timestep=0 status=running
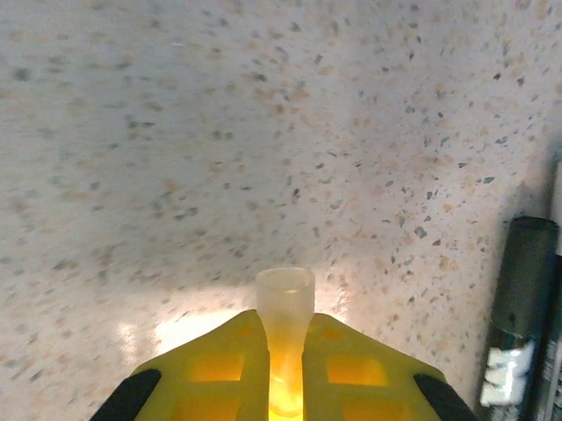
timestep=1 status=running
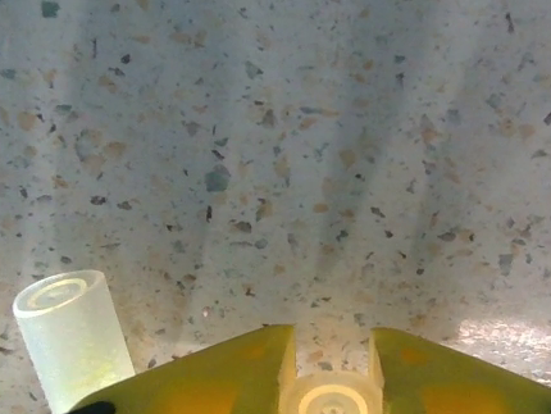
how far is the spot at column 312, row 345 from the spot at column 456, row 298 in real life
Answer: Roughly 29 millimeters.
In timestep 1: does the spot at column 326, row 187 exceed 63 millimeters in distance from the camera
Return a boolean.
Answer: True
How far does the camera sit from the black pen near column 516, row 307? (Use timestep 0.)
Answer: Roughly 111 millimeters.
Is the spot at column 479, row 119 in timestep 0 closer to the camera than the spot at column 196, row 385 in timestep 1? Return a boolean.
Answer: False
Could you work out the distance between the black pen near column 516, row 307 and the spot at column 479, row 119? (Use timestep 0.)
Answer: Roughly 62 millimeters.
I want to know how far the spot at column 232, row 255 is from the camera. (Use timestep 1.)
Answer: Roughly 95 millimeters.
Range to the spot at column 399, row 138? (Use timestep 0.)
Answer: Roughly 103 millimeters.
